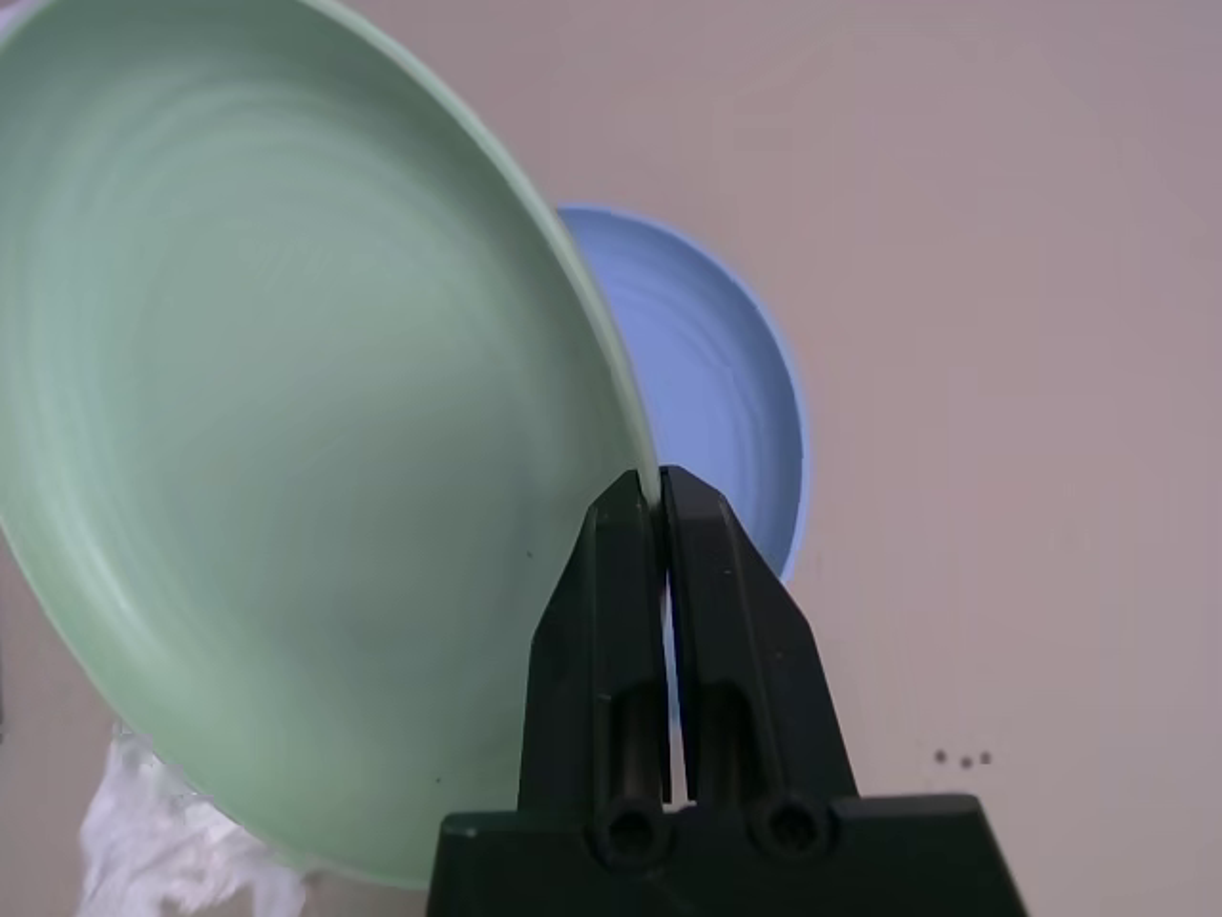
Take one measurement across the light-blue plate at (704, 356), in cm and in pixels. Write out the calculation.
Real size ~ 12.4 cm
Opposite edges: (649, 221), (791, 571)
Apparent size = sqrt((791 - 649)**2 + (571 - 221)**2) = 378 px
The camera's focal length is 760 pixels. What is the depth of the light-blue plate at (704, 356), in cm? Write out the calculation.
Distance from the camera = focal length * real size / apparent size = 760 * 12.4 / 378 = 24.9 cm
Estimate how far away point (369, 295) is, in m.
0.151
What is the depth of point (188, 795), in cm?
25.0
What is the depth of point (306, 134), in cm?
14.5
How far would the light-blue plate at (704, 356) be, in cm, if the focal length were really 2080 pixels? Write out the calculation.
Distance from the camera = focal length * real size / apparent size = 2080 * 12.4 / 378 = 68.2 cm
